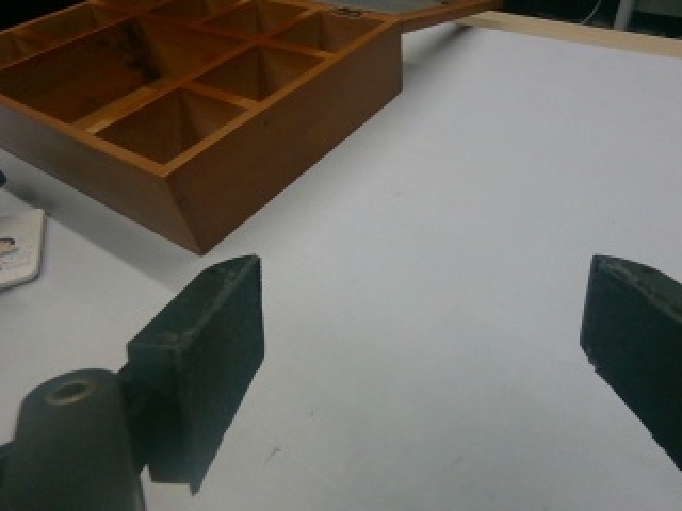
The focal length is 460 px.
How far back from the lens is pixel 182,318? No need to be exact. It's about 0.07 metres away.
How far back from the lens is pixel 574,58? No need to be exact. It's about 0.34 metres away.
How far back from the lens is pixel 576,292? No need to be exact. It's about 0.19 metres away.
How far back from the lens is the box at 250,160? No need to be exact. It's about 0.24 metres away.
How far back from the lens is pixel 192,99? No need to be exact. It's about 0.27 metres away.
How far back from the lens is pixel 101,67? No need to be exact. It's about 0.35 metres away.
